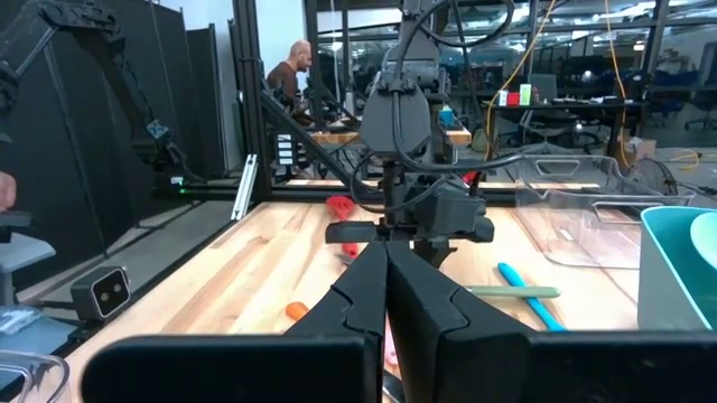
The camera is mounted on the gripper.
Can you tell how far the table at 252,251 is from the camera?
0.572 m.
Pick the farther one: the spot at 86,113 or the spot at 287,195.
The spot at 86,113.
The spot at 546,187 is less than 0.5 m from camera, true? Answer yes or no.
No.
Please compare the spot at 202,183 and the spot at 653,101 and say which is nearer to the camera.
The spot at 202,183.
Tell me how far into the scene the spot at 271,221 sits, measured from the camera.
0.694 m.
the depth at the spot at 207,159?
3.691 m.
